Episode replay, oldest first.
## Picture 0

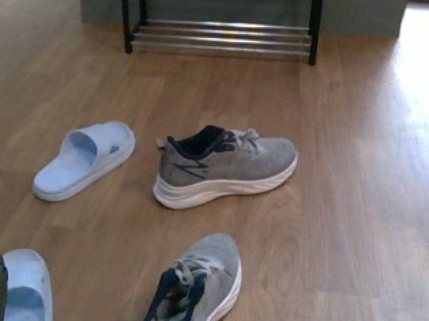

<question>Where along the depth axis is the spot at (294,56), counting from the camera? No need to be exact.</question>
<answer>About 1.5 m</answer>
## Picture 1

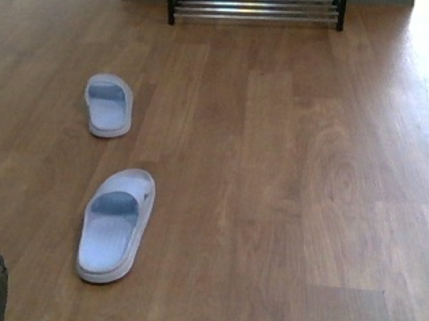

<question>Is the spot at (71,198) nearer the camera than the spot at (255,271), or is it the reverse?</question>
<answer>The spot at (255,271)</answer>
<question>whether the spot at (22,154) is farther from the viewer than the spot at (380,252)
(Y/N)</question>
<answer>Y</answer>
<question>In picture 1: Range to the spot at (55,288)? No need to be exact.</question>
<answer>About 0.7 m</answer>
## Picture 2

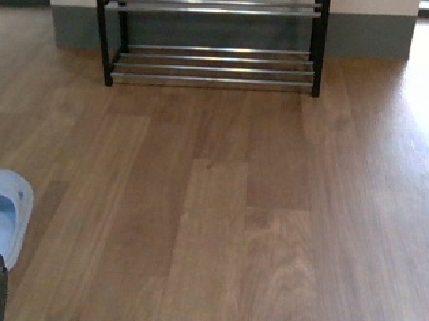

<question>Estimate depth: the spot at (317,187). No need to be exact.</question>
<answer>About 1.0 m</answer>
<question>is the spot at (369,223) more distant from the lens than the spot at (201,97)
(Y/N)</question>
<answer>N</answer>
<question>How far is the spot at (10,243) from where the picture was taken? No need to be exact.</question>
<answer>About 0.8 m</answer>
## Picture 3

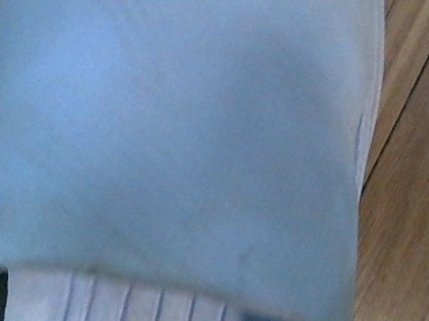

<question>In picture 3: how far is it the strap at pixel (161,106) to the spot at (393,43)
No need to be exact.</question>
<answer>About 0.1 m</answer>
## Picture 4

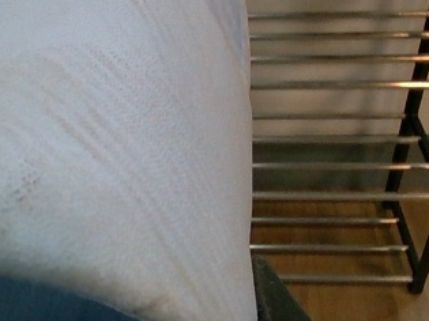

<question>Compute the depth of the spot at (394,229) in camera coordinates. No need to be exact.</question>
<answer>About 0.8 m</answer>
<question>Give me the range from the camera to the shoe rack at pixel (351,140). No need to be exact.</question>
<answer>About 0.9 m</answer>
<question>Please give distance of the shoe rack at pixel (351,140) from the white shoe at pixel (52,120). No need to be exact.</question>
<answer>About 0.8 m</answer>
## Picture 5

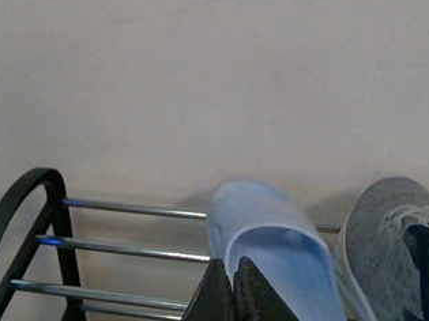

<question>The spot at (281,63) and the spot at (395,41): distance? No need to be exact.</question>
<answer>About 0.1 m</answer>
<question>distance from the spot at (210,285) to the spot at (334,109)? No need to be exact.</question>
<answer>About 0.5 m</answer>
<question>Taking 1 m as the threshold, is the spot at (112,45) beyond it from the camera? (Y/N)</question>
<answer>N</answer>
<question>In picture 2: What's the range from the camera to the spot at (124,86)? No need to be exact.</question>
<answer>About 1.3 m</answer>
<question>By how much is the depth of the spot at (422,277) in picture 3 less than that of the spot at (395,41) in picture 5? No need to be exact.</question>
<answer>0.3 m</answer>
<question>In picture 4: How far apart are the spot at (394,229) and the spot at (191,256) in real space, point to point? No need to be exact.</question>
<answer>About 0.8 m</answer>
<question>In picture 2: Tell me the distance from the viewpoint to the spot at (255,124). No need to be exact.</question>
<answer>About 1.1 m</answer>
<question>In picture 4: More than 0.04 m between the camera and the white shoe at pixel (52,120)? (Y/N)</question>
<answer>Y</answer>
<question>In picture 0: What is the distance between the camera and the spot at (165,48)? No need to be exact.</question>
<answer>About 1.5 m</answer>
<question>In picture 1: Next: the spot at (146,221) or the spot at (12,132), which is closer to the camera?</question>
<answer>The spot at (146,221)</answer>
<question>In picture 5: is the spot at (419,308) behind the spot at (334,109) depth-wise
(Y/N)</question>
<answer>N</answer>
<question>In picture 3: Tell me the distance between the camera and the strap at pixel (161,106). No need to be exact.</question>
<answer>About 0.1 m</answer>
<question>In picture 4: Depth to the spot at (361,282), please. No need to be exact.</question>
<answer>About 0.8 m</answer>
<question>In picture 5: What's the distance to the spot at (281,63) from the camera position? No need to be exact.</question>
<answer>About 0.5 m</answer>
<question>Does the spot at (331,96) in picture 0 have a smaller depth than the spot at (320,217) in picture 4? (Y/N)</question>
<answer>N</answer>
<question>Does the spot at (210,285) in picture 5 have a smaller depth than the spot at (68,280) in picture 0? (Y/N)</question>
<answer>Y</answer>
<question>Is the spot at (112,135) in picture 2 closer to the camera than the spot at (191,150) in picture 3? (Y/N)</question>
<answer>N</answer>
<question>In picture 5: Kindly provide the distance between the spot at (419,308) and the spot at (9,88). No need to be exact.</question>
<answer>About 0.4 m</answer>
